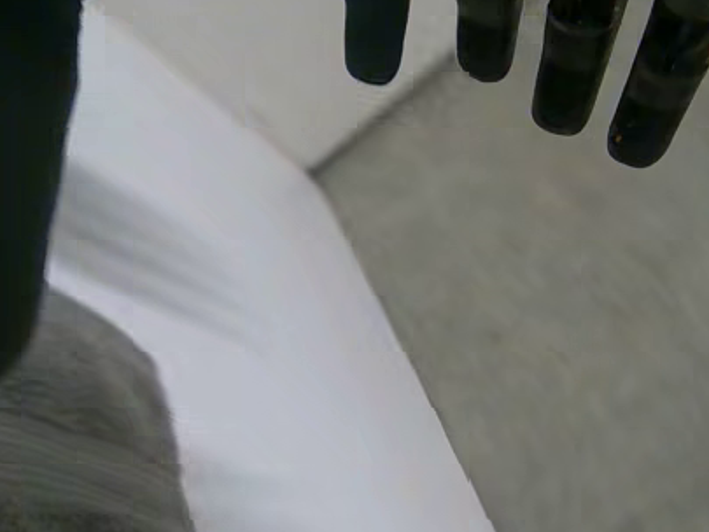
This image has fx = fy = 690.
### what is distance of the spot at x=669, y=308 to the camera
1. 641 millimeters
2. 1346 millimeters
1

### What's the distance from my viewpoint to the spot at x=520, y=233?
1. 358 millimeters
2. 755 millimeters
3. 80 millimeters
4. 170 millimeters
2

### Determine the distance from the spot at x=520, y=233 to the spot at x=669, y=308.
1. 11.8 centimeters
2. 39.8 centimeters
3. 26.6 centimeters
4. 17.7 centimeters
4

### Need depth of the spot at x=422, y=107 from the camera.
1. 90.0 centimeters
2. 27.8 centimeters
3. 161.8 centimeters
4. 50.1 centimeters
1

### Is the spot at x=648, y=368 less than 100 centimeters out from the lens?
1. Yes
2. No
1

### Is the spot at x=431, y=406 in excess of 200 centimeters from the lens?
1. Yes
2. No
2

